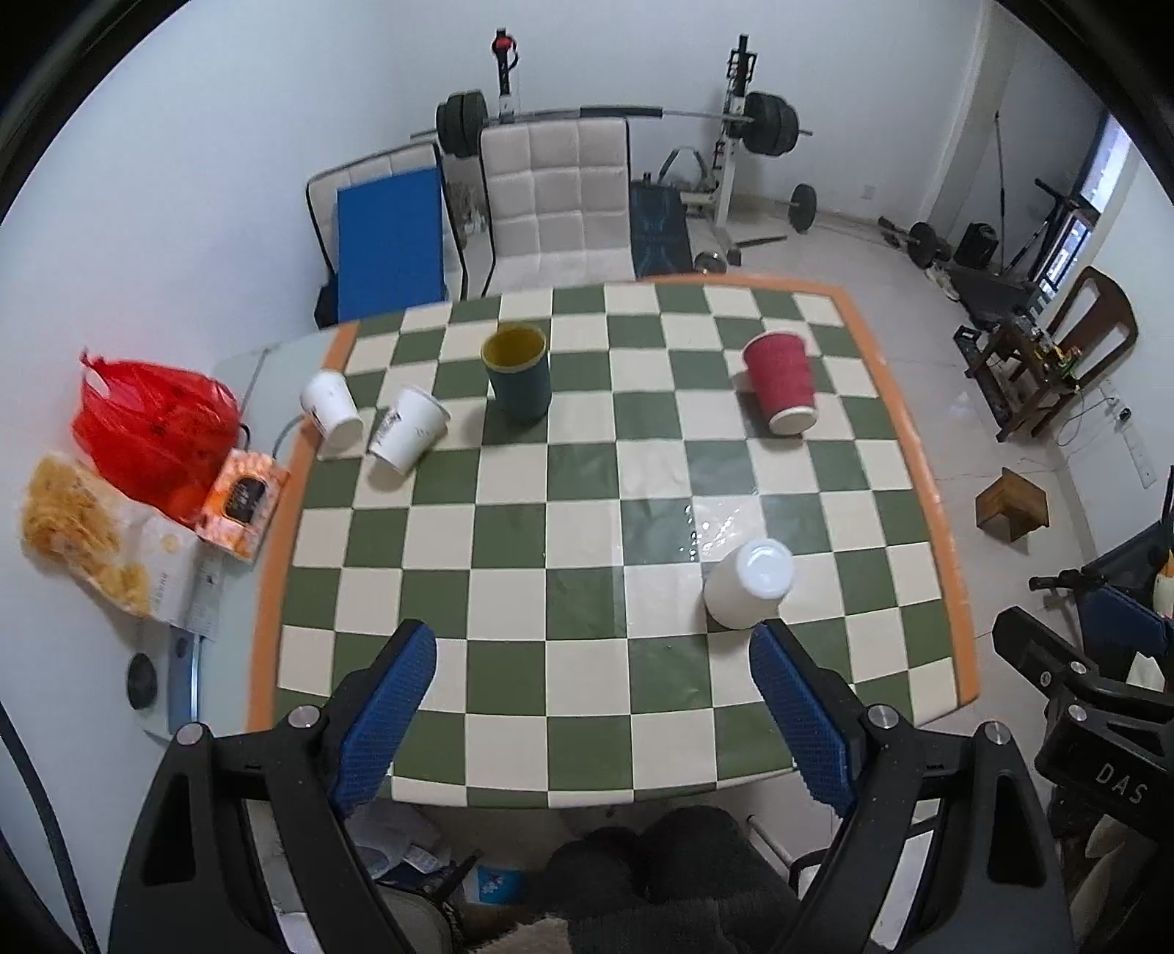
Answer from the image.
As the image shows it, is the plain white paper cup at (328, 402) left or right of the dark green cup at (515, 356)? left
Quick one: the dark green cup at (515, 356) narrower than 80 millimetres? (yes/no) yes
